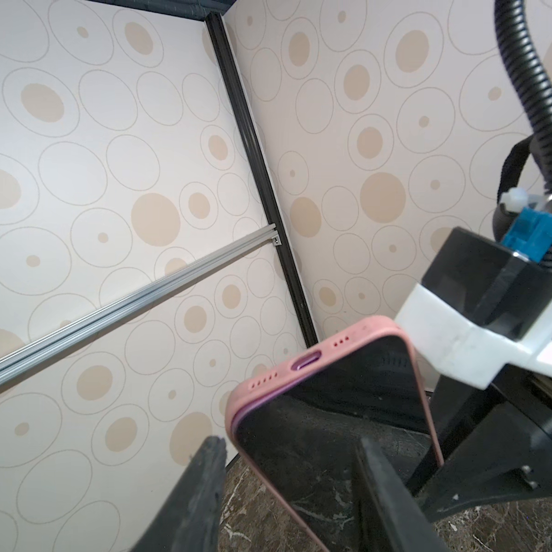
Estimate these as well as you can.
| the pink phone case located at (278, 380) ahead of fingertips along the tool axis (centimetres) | 2.3 |
